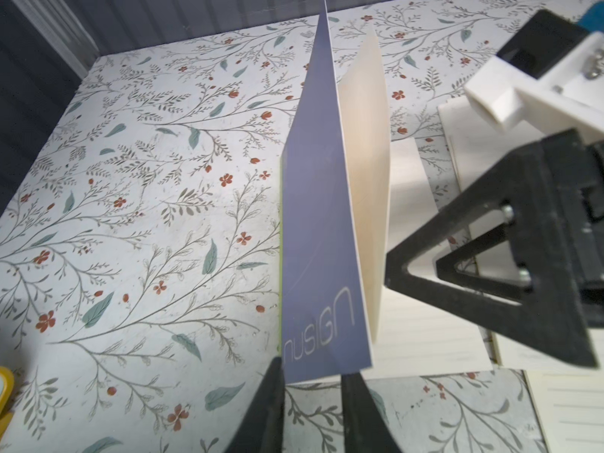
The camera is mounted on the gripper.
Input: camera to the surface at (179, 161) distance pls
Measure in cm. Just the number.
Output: 32
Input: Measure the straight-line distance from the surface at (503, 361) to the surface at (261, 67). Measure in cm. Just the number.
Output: 44
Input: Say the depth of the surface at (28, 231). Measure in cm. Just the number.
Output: 31
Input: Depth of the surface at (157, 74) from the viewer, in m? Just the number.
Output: 0.43
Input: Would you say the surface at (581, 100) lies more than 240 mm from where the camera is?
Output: nope
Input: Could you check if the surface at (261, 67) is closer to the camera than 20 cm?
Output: nope
